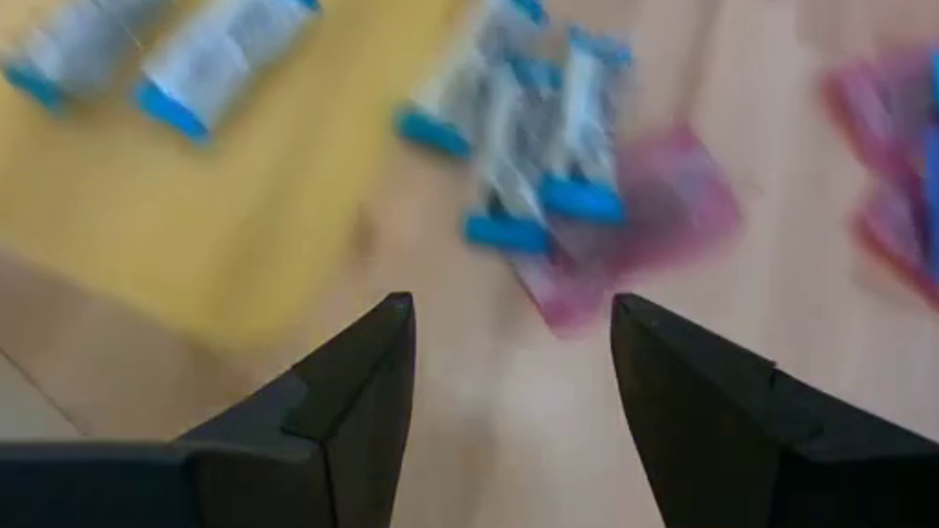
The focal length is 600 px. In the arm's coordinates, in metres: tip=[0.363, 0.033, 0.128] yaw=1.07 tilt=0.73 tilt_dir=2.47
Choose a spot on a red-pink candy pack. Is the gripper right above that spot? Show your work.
Red-pink candy pack: pixel (683, 209)
Going straight down, the gripper lands at: (440, 383)
Gap right in the picture ≈ 0.109 m
Gap up in the picture ≈ 0.077 m
Picture right, in the arm's axes = (cos(yaw), sin(yaw)) = (cos(1.07), sin(1.07)) = (0.480, 0.877)
Picture up, in the arm's axes = (-sin(yaw), cos(yaw)) = (-0.877, 0.480)
Move = gap right × picture right + gap up × picture up = 0.109 × (0.480, 0.877) + 0.077 × (-0.877, 0.480) = (-0.015, 0.133) m
Goal = tip + move = (0.363, 0.033) + (-0.015, 0.133) = (0.348, 0.166) m
Length of the move = √((-0.015)² + 0.133²) = 0.134 m
Lined up (within 0.02 m)? 0.134 ≥ 0.02, so no
